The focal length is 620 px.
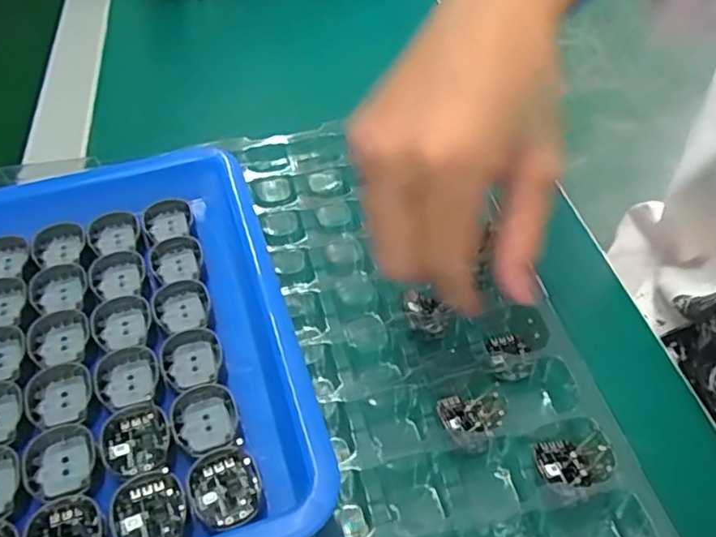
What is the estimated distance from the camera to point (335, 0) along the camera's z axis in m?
0.615

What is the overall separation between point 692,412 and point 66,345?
0.959 ft

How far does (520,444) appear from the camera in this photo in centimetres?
25.4

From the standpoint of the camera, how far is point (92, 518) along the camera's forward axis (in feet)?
0.722

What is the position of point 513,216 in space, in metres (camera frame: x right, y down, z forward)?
(0.057, -0.019, 0.227)

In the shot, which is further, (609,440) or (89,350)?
(89,350)

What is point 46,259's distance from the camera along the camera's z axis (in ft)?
1.010

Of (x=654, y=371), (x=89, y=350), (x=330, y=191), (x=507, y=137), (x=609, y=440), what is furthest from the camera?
(x=330, y=191)

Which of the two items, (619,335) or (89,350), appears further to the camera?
(619,335)

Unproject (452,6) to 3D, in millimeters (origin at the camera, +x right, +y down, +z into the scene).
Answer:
(38, -105, 249)

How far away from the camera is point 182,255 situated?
1.006ft

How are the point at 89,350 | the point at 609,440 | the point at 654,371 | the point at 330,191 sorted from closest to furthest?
the point at 609,440 → the point at 89,350 → the point at 654,371 → the point at 330,191

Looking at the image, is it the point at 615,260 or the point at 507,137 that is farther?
the point at 615,260

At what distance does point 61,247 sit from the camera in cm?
31.2

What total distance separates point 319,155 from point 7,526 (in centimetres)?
27.0

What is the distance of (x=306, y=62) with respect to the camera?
2.043ft

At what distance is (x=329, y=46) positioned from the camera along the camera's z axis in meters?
0.628

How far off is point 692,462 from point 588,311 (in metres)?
0.085

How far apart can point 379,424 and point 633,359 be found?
0.137 metres

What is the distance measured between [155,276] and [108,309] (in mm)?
28

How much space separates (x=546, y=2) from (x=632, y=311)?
0.536ft

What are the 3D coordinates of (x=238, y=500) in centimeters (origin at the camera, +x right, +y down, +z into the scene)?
(-4.2, 8.2, 22.3)

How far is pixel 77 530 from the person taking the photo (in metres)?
0.217
